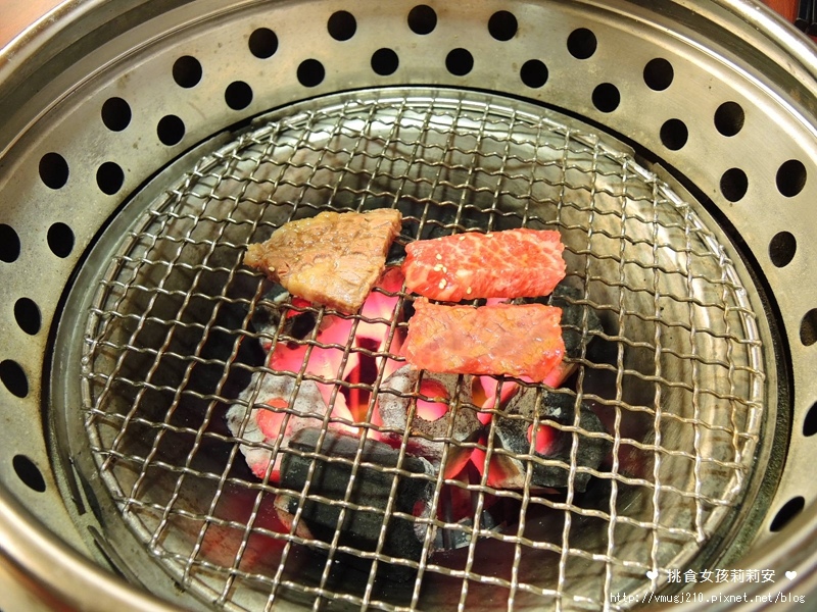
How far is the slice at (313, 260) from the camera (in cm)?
29.6
